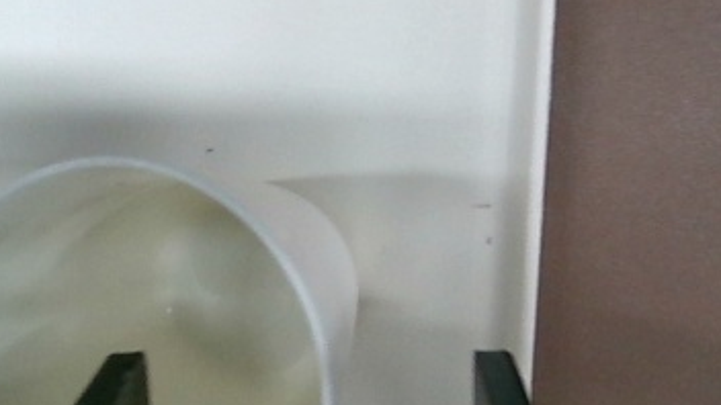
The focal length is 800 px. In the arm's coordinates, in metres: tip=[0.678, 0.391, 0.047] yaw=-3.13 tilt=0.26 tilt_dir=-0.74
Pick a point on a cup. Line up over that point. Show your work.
Cup: at (103, 254)
Spot straight below the gripper: (332, 348)
Offset right in the image ≈ -0.057 m
Offset up in the image ≈ 0.022 m
Image right, in the arm's axes = (cos(yaw), sin(yaw)) = (cos(-3.13), sin(-3.13)) = (-1.000, -0.012)
Image up, in the arm's axes = (-sin(yaw), cos(yaw)) = (0.012, -1.000)
Move = offset right * image right + offset up * image up = -0.057 * (-1.000, -0.012) + 0.022 * (0.012, -1.000) = (0.057, -0.021) m
New position = tip + move = (0.678, 0.391) + (0.057, -0.021) = (0.735, 0.370) m
Length of the move = sqrt(0.057^2 + (-0.021)^2) = 0.061 m
Lined up before the move (within 0.02 m)? 0.061 >= 0.02, so no
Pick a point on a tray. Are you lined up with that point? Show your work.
Tray: at (322, 29)
Spot straight below the gripper: (332, 348)
Offset right in the image ≈ -0.005 m
Offset up in the image ≈ 0.079 m
Image right, in the arm's axes = (cos(yaw), sin(yaw)) = (cos(-3.13), sin(-3.13)) = (-1.000, -0.012)
Image up, in the arm's axes = (-sin(yaw), cos(yaw)) = (0.012, -1.000)
Move = offset right * image right + offset up * image up = -0.005 * (-1.000, -0.012) + 0.079 * (0.012, -1.000) = (0.006, -0.079) m
New position = tip + move = (0.678, 0.391) + (0.006, -0.079) = (0.684, 0.312) m
Length of the move = sqrt(0.006^2 + (-0.079)^2) = 0.079 m
Lined up (within 0.02 m)? 0.079 >= 0.02, so no
